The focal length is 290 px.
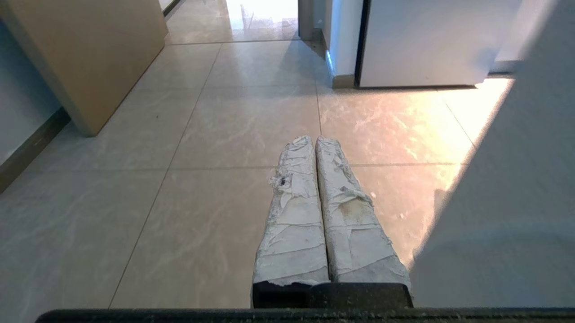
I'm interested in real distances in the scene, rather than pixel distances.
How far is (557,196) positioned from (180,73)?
1818 millimetres

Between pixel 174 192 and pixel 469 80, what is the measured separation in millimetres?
1470

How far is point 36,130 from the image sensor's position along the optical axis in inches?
48.86

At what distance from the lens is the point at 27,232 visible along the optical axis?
0.947 metres

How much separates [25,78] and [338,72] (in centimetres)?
138.0

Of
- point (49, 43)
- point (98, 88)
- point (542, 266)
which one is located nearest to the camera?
point (542, 266)

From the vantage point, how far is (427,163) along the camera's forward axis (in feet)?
3.614

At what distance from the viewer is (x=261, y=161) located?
1.142 m

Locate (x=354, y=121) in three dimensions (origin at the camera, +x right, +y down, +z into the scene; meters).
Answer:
(0.298, -0.186, 1.305)

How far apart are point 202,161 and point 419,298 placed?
0.954 metres

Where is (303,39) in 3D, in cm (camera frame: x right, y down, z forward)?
(10.4, -85.2, 199.4)

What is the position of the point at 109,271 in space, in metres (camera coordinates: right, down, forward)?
(-0.519, 0.317, 0.837)

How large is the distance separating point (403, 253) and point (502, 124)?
707 mm

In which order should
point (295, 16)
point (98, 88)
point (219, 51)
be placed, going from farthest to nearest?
point (295, 16) → point (219, 51) → point (98, 88)

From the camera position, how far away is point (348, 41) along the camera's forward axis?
1359mm

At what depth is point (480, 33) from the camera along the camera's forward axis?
128.4 centimetres

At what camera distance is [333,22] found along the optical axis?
150.7cm

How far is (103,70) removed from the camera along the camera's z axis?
1356 millimetres

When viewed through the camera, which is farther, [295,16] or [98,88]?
[295,16]

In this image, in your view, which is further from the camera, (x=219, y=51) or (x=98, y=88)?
(x=219, y=51)

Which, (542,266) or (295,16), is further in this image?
(295,16)

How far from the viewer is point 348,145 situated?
118.1cm

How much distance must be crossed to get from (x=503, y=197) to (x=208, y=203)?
91.3cm
